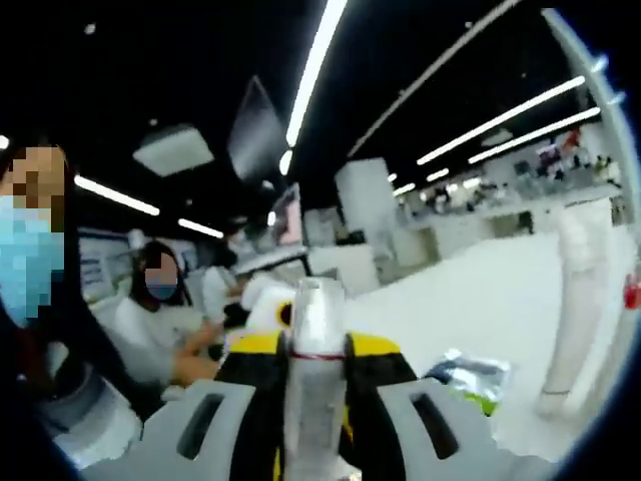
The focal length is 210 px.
What's the z-distance of the spot at (455, 268) from the camera?
About 0.60 metres.

What's the distance from my viewpoint to the spot at (376, 208)?
Around 4.45 metres.

How much is the distance from the spot at (455, 268) to the spot at (375, 225)?
Roughly 3.90 metres in a straight line.

Let me know the depth of the spot at (375, 225).
4.41 metres.

Judge whether the spot at (284, 105) lies more than 4 metres away from the camera.
No

I need to know which of the spot at (187, 147) and the spot at (391, 290) is farther from the camera.
The spot at (187, 147) is deeper.

